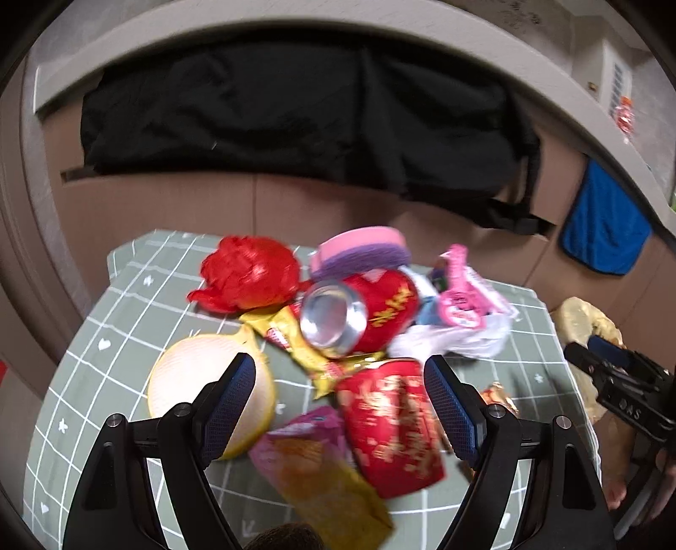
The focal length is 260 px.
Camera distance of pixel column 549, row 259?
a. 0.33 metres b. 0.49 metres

a

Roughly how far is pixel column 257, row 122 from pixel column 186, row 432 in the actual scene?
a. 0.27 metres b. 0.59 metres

a

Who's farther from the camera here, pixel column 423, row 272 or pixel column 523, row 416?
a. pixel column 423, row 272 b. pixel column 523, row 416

a

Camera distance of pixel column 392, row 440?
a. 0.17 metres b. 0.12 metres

b

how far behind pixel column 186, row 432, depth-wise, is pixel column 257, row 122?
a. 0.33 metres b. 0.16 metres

b

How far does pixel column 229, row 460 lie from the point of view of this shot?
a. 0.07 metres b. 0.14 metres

b

